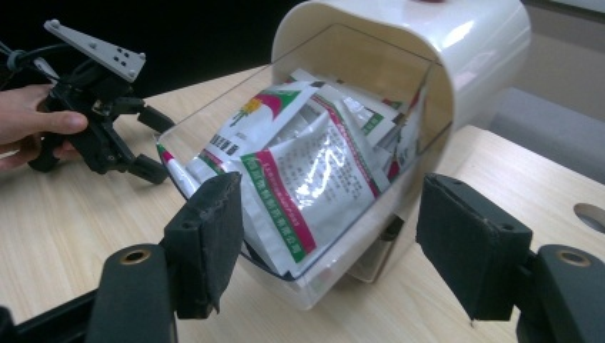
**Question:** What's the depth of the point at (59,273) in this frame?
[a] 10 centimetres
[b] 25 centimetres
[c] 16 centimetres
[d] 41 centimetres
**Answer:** [b] 25 centimetres

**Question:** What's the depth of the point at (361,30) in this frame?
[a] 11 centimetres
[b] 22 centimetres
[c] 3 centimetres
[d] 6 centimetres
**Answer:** [b] 22 centimetres

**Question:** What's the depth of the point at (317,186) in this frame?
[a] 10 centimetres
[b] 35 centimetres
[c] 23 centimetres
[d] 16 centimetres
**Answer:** [d] 16 centimetres

